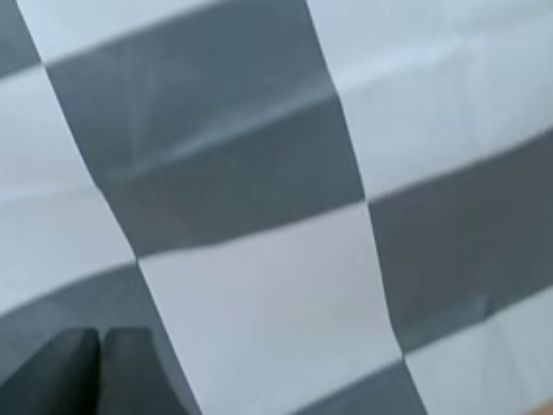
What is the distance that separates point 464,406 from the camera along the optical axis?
60.7 centimetres

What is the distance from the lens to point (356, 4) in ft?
1.487

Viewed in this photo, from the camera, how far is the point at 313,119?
470mm

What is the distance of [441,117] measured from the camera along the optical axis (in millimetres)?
490

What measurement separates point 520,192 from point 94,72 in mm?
309

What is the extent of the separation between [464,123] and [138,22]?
217 millimetres

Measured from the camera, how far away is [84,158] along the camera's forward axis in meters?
0.446

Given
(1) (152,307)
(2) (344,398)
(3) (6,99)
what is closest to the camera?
(3) (6,99)

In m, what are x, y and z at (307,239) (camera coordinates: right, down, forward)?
(0.019, 0.021, 0.513)

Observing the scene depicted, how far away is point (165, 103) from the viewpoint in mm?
444

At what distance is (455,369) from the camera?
23.71 inches

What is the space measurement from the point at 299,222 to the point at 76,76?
17.4 centimetres

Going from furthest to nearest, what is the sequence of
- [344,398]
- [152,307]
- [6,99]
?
1. [344,398]
2. [152,307]
3. [6,99]

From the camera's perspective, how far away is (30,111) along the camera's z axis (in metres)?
0.425

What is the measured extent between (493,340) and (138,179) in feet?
1.026

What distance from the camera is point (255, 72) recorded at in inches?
17.77

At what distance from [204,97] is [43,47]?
0.324 feet

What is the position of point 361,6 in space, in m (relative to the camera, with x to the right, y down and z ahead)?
(0.050, -0.120, 0.454)

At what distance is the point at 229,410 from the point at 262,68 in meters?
0.253

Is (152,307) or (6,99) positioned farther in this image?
(152,307)

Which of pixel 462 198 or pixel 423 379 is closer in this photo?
pixel 462 198

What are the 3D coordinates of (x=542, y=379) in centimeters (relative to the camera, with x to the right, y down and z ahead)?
(20.4, 13.3, 62.0)
